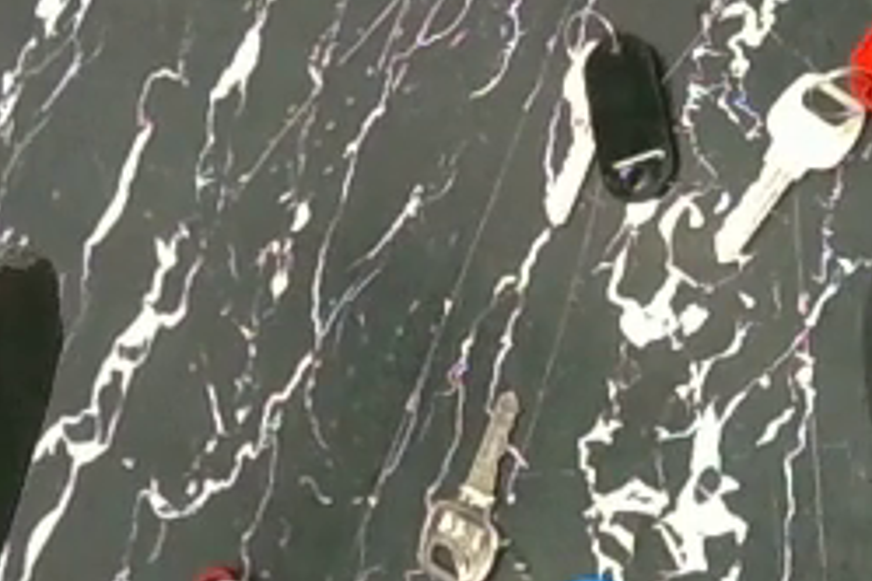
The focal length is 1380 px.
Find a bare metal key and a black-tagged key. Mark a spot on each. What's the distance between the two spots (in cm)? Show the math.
Bare metal key: pixel (471, 498), depth ≈ 37.1 cm
Black-tagged key: pixel (625, 117), depth ≈ 37.4 cm
Difference across the image ≈ 11.1 cm
Depth difference = 37.4 - 37.1 = 0.3 cm
Straight-line distance = √(difference across the image² + depth difference²) = √(11.1² + 0.3²) = 11.1 cm
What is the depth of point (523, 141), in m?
0.398
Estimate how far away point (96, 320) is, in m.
0.482
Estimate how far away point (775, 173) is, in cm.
34.7
